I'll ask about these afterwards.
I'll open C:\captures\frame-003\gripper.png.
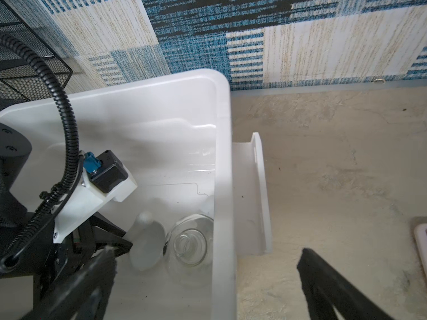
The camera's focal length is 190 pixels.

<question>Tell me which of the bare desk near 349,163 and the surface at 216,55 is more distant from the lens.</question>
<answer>the surface at 216,55</answer>
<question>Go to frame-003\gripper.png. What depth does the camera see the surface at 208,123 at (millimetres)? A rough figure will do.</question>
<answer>~243 mm</answer>
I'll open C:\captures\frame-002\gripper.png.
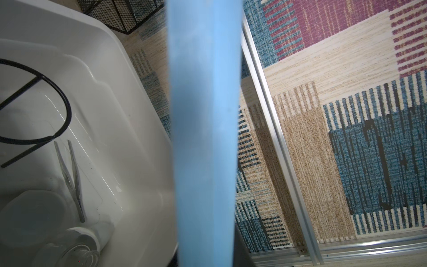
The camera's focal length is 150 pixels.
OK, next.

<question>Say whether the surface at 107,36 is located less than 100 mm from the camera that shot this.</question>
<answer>no</answer>
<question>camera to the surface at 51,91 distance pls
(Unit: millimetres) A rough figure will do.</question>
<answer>~269 mm</answer>
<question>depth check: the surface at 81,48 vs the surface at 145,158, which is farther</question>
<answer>the surface at 145,158</answer>
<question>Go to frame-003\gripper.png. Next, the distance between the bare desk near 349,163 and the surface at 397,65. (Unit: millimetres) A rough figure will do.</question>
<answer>~213 mm</answer>
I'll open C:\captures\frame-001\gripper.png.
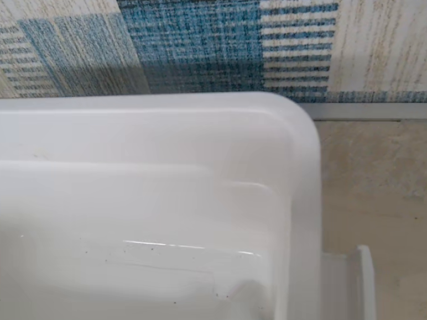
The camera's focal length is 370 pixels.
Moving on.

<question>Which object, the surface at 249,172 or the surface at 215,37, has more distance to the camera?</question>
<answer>the surface at 215,37</answer>
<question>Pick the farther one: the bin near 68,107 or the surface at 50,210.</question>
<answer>the surface at 50,210</answer>
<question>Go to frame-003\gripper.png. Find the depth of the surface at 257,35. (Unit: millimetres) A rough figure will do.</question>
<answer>~347 mm</answer>
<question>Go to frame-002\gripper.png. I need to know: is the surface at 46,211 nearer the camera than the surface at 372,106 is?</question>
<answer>yes</answer>
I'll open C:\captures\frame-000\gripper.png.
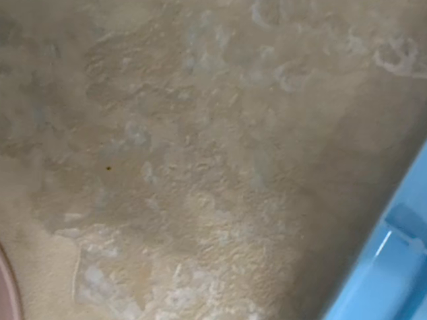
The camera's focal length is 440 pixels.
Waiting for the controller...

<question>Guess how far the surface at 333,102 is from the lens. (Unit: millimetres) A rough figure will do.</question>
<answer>~125 mm</answer>
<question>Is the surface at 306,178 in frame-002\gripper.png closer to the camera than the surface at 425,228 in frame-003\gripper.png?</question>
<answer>no</answer>
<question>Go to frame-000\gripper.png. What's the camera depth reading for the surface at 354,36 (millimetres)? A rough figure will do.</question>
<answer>~124 mm</answer>
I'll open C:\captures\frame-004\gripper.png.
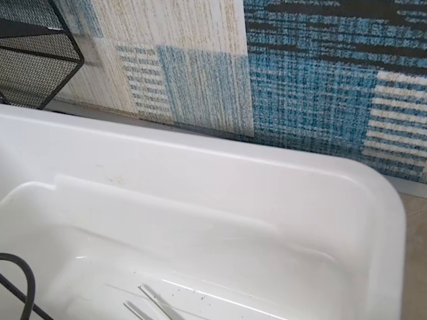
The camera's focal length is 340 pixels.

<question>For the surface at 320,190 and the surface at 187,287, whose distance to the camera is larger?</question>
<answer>the surface at 187,287</answer>
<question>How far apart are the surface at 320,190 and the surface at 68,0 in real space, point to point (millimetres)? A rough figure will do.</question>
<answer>~442 mm</answer>
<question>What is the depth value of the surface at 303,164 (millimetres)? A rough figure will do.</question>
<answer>~185 mm</answer>
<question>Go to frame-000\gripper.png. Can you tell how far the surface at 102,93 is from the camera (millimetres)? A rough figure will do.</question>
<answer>~144 mm</answer>
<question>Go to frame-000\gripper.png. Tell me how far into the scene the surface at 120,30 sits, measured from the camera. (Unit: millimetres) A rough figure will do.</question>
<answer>~142 mm</answer>
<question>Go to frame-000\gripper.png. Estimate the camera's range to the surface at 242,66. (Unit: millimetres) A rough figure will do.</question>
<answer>~133 mm</answer>
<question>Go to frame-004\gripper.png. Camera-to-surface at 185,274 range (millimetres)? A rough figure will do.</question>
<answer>~333 mm</answer>
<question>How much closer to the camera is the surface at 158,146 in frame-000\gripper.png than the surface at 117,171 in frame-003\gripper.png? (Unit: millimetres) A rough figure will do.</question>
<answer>48 mm</answer>
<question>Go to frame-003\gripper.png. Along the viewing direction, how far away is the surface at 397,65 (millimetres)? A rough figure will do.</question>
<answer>~349 mm</answer>
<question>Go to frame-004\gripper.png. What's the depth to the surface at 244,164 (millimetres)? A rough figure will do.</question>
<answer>~199 mm</answer>
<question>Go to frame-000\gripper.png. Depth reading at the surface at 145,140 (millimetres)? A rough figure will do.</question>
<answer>~141 mm</answer>
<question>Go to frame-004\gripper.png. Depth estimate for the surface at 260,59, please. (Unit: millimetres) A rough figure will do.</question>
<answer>~401 mm</answer>
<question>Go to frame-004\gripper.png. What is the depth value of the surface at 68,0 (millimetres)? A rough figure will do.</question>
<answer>~487 mm</answer>
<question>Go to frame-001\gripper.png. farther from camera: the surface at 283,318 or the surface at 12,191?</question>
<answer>the surface at 12,191</answer>
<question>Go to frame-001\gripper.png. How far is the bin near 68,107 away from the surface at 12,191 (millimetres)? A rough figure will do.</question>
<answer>~137 mm</answer>
